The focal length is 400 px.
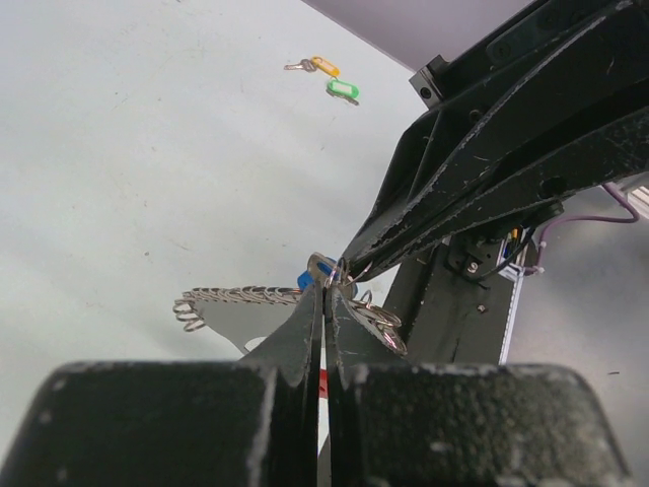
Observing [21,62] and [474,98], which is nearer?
[474,98]

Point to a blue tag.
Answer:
(303, 278)

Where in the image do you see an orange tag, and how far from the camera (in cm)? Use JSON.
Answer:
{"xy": [325, 65], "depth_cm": 62.5}

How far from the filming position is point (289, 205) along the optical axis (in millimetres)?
485

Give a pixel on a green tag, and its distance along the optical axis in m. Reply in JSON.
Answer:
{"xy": [343, 90], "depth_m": 0.609}

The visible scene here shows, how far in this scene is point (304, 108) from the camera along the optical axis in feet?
1.868

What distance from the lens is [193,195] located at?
0.449 metres

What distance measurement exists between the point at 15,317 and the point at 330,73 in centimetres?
51.5

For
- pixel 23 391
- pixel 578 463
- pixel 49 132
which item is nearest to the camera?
pixel 578 463

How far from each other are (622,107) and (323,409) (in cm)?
12.8

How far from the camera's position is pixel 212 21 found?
58.7 cm

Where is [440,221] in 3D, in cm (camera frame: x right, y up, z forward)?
(4.4, 1.0, 15.6)

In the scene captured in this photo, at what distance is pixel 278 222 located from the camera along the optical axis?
0.470m

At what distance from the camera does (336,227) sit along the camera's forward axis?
494 mm

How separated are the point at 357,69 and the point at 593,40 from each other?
585 millimetres

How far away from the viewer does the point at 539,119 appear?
129mm

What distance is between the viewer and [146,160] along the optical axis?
0.449 metres

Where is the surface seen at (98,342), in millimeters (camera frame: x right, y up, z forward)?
(-207, -87, 355)

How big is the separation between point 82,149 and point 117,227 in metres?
0.104
